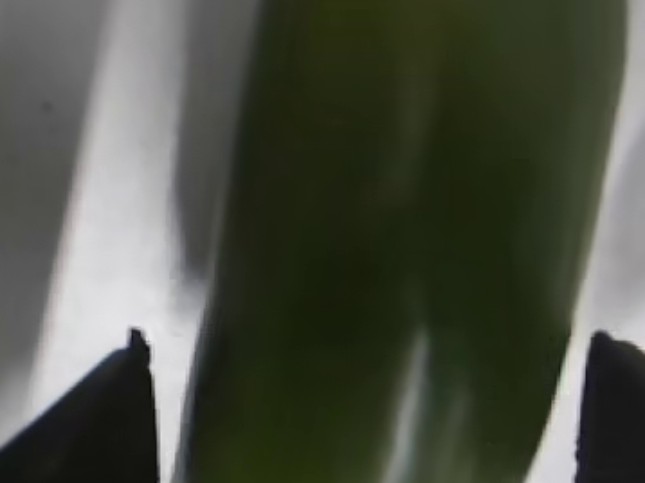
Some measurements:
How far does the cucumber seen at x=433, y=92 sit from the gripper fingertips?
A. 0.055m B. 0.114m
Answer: A
